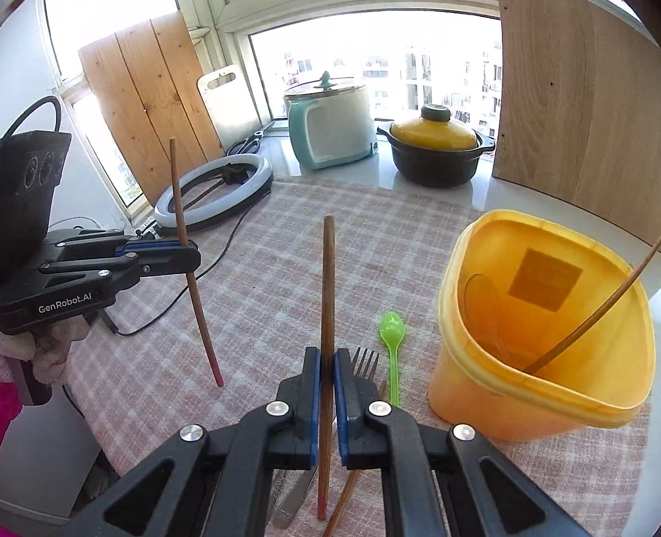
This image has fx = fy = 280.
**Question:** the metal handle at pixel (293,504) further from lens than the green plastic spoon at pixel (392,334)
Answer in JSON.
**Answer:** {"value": false}

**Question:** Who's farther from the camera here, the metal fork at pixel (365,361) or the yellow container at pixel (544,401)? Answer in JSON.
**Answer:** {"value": "metal fork"}

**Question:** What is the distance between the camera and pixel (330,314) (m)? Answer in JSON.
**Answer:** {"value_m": 0.128}

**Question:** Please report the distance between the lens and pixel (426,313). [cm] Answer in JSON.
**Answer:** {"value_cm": 26.8}

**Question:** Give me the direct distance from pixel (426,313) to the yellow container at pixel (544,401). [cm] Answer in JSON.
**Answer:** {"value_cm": 19.0}

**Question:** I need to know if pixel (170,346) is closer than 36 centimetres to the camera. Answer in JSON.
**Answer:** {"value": true}

